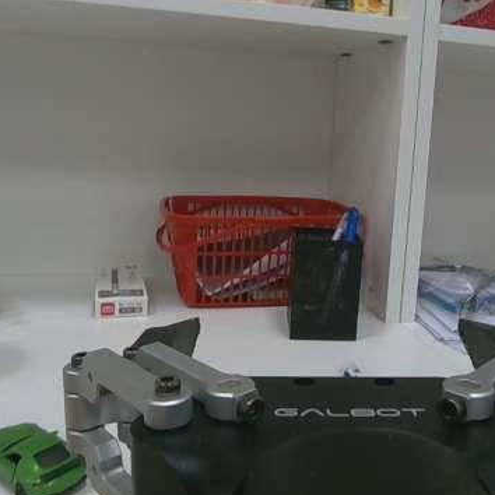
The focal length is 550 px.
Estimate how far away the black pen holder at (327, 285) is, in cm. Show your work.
True size ~ 7.0 cm
Opposite edges: (293, 283), (360, 287)
Size in the image = sqrt((360 - 293)**2 + (287 - 283)**2) = 67 px
Distance from the camera = focal length * true size / size in the image = 550 * 7.0 / 67 = 57.5 cm
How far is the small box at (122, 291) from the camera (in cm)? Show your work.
True size ~ 5.7 cm
Opposite edges: (95, 291), (146, 291)
Size in the image = 146 - 95 = 51 px
Distance from the camera = focal length * true size / size in the image = 550 * 5.7 / 51 = 61.5 cm
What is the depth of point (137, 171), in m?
0.767
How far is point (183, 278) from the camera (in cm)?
64.9
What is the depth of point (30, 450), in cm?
32.2
